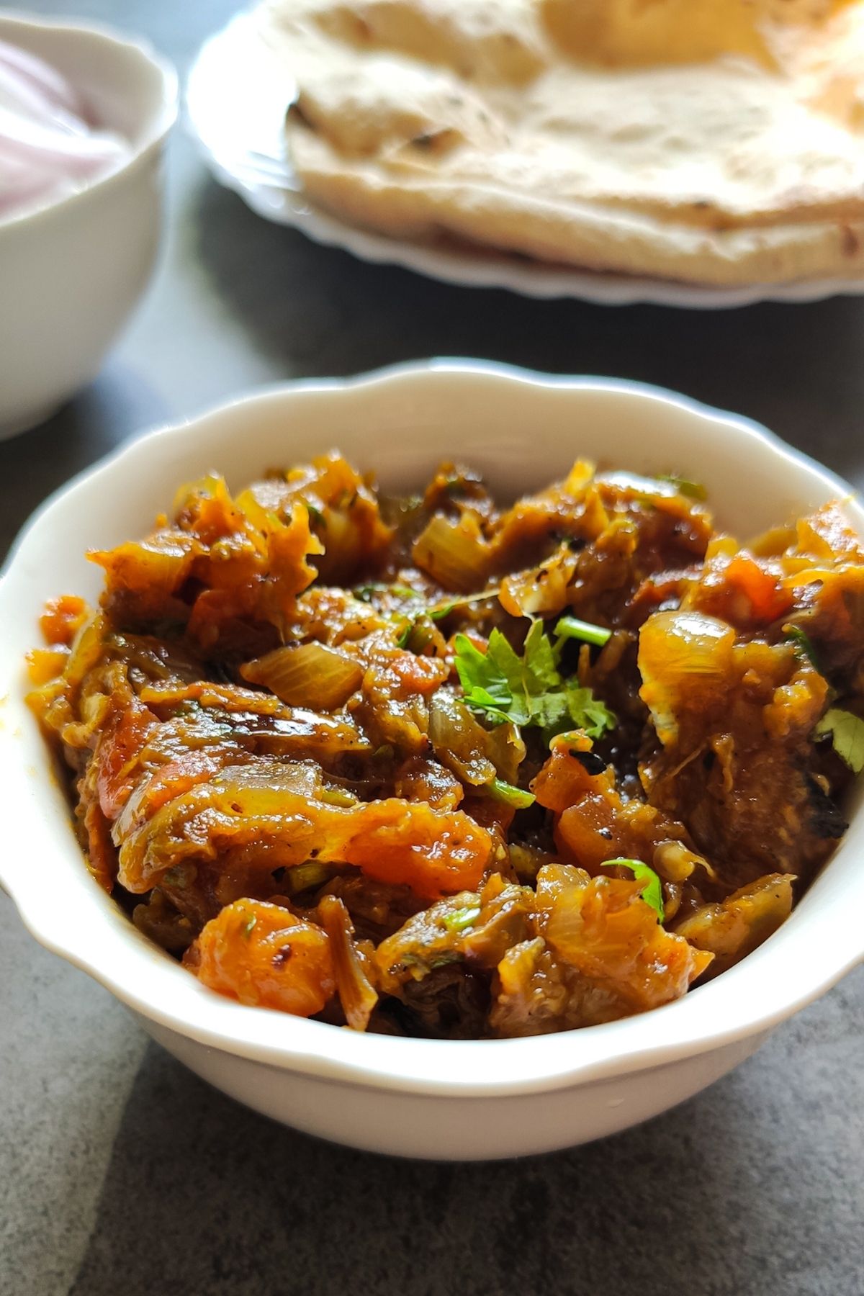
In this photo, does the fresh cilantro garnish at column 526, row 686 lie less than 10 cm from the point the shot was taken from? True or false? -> false
